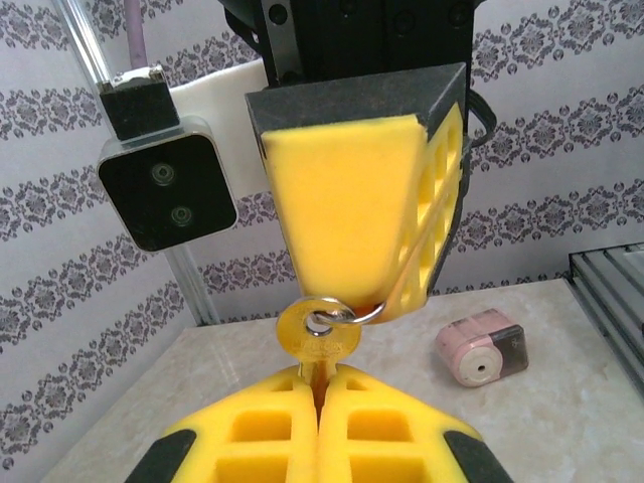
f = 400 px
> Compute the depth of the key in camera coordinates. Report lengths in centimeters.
about 7.7 cm
